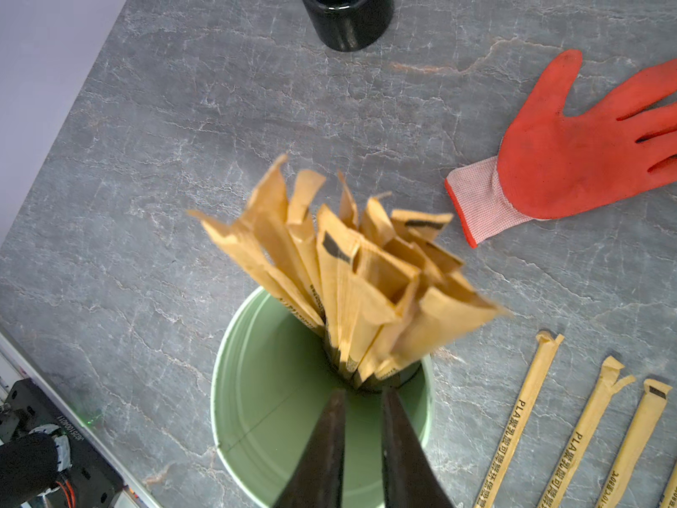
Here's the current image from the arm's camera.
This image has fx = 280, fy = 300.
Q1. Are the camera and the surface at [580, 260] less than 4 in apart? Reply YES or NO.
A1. NO

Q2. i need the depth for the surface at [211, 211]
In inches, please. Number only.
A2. 13.5

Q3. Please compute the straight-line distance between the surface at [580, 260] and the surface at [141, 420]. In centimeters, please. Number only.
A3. 47.8

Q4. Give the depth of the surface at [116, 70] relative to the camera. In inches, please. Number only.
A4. 16.1

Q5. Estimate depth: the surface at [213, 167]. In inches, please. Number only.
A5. 13.7

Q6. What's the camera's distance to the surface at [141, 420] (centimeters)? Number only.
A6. 34.7

